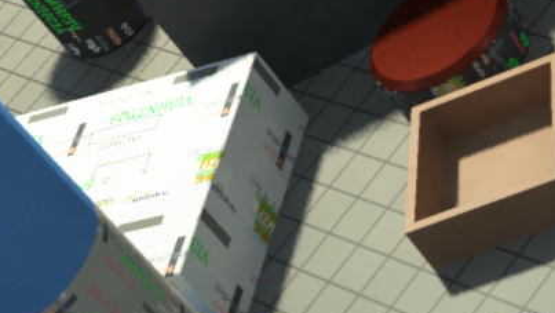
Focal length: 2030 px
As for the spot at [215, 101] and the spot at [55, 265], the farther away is the spot at [215, 101].
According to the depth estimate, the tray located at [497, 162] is 104.2 centimeters from the camera.
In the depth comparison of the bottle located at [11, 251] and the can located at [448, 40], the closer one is the bottle.
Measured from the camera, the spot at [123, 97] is 117.7 centimeters away.
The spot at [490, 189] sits 103.1 centimeters from the camera.
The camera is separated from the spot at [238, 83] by 112.0 centimeters.
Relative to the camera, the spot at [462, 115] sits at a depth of 106.1 centimeters.
